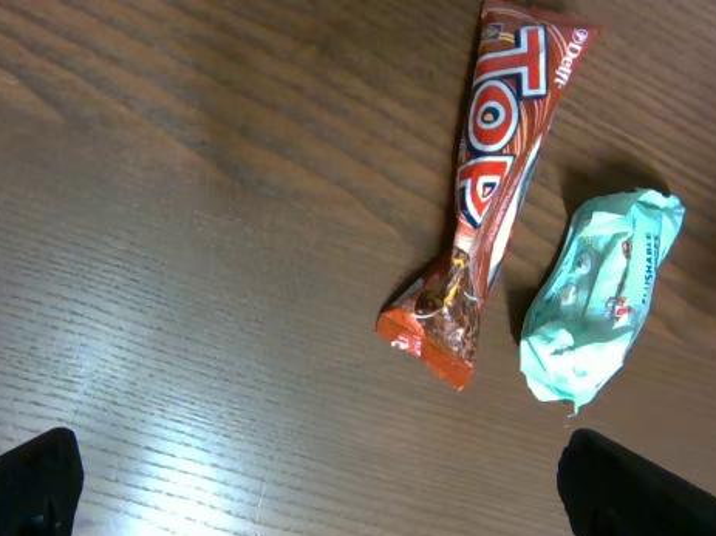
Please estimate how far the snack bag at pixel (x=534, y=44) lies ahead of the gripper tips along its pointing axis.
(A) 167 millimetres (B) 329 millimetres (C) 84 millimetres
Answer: A
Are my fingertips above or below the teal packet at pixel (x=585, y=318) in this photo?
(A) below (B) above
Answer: A
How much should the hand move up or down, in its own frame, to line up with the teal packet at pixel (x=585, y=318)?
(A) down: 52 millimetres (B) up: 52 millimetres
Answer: A
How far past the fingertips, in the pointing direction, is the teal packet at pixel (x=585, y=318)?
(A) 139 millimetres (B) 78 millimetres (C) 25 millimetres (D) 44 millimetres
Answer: A
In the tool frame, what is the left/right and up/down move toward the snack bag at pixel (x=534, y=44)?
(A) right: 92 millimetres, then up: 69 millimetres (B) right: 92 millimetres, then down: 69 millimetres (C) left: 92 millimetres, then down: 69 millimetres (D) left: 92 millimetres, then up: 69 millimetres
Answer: A
